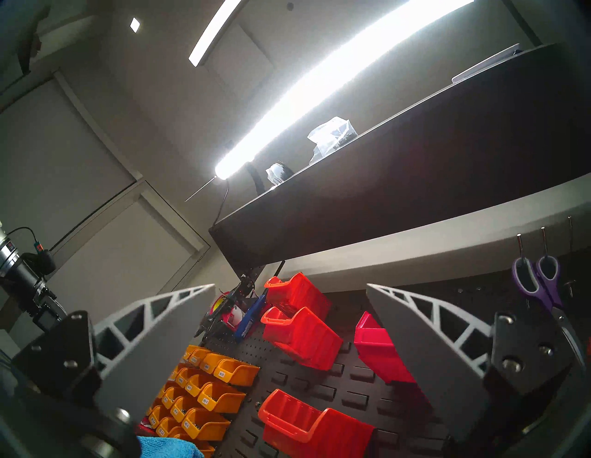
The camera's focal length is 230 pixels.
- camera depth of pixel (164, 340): 0.072 m.
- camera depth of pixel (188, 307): 0.083 m.
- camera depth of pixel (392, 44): 0.468 m.
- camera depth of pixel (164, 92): 2.188 m.
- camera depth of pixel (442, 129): 0.412 m.
